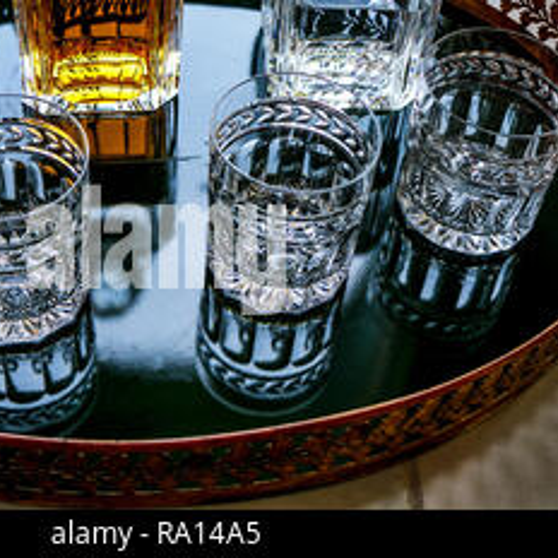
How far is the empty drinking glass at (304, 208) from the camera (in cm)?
78.6
